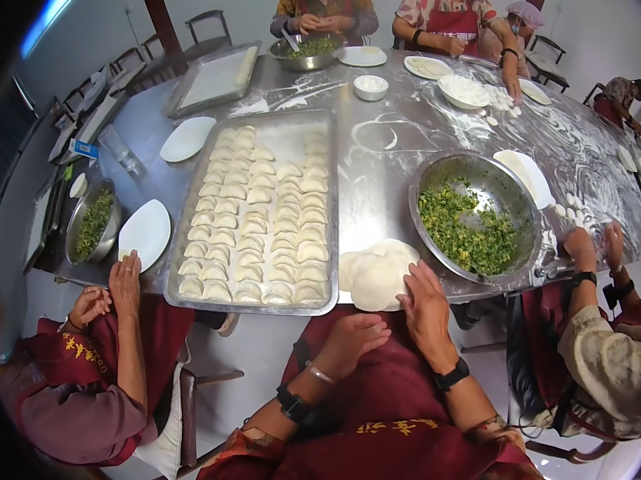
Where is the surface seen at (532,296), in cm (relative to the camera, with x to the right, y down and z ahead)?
(53.0, 14.7, 45.6)

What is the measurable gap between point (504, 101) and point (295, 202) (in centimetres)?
84.6

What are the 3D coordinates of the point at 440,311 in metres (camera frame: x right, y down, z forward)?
(0.178, 0.109, 0.335)

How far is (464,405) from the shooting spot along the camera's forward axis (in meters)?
0.27

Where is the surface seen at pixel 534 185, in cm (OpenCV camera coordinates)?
(55.6, -14.3, 47.1)

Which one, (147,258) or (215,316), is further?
(215,316)

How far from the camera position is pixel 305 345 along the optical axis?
1.626 feet

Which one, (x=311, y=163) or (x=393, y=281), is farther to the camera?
(x=311, y=163)

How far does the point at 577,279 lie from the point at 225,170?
805mm

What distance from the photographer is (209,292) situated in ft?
1.43

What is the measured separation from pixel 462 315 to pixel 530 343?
51.1 cm

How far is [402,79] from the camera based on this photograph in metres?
0.70

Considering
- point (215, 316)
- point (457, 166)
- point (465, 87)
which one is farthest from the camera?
point (215, 316)

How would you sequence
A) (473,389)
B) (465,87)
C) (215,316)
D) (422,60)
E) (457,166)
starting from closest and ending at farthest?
(473,389)
(457,166)
(465,87)
(422,60)
(215,316)

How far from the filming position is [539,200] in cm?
45.7

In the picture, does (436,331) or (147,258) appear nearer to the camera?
(436,331)

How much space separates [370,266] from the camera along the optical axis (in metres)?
0.42

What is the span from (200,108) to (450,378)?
997 mm

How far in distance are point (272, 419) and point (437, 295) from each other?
0.30 meters

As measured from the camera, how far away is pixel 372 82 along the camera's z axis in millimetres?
627

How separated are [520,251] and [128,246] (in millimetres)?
895

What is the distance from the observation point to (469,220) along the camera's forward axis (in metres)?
0.46

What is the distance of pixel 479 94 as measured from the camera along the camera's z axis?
1.867 feet
